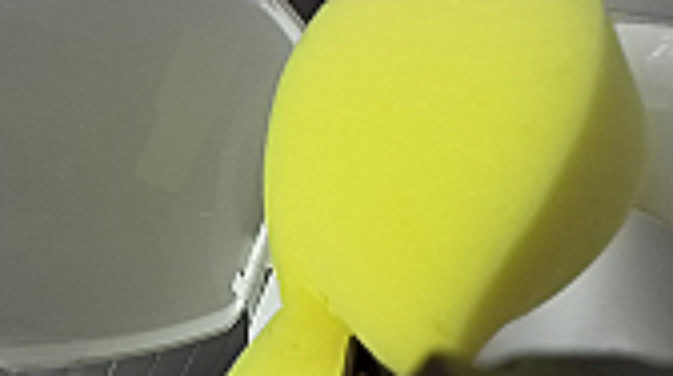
nearest to cam (pixel (82, 294)|pixel (26, 74)) ... pixel (26, 74)
pixel (166, 254)-pixel (86, 82) closer to camera ... pixel (86, 82)
pixel (166, 254) ↔ pixel (86, 82) distance (m) ... 0.155
